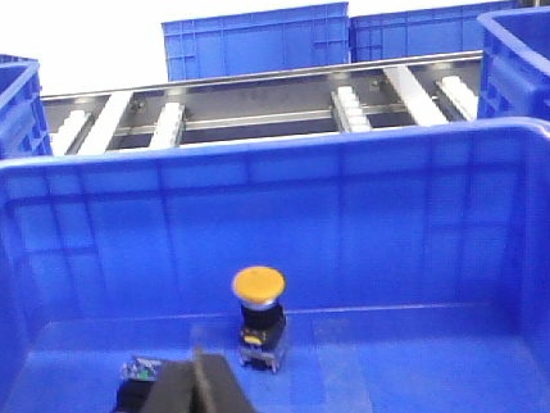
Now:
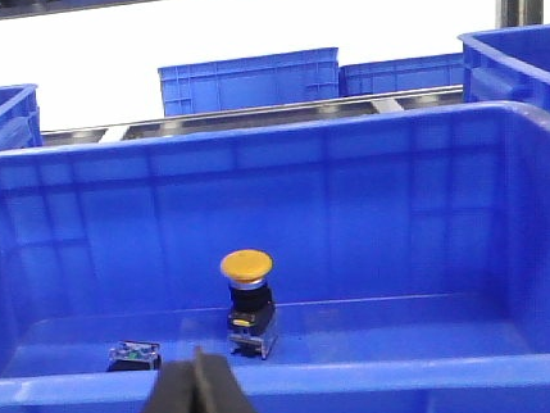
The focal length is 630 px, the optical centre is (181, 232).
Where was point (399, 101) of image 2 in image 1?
[412, 69]
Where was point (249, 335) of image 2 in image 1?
[260, 351]
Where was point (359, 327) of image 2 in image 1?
[369, 340]
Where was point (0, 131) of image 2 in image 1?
[4, 122]
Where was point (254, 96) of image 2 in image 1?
[260, 54]
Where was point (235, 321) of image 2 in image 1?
[246, 338]
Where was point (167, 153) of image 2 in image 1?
[178, 166]
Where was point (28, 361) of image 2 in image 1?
[39, 368]
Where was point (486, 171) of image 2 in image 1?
[505, 187]
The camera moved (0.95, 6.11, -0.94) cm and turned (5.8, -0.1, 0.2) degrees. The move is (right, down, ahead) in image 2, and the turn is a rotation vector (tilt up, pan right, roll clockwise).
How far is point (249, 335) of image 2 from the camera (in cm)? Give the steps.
Match in image 1: (260, 351)
Lens distortion: small
Corrected for the turn = (260, 351) rotated by (-5.8, 0.1, -0.2) degrees = (264, 418)
Disparity in y = 418 - 335 = 83 px
Pixels from centre = 418 - 232 = 186 px
Depth = (focal length · move down - pixels from centre · move ahead) / disparity = (630 · 6.11 - 186 · (-0.94)) / 83 = (3849.3 - (-174.84)) / 83 = 4024.14 / 83 = 48.5 cm
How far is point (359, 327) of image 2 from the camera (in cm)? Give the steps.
Match in image 1: (369, 340)
Lens distortion: small
Corrected for the turn = (369, 340) rotated by (-5.8, 0.1, -0.2) degrees = (375, 406)
Disparity in y = 406 - 327 = 79 px
Pixels from centre = 406 - 232 = 174 px
Depth = (focal length · move down - pixels from centre · move ahead) / disparity = (630 · 6.11 - 174 · (-0.94)) / 79 = (3849.3 - (-163.56)) / 79 = 4012.86 / 79 = 50.8 cm
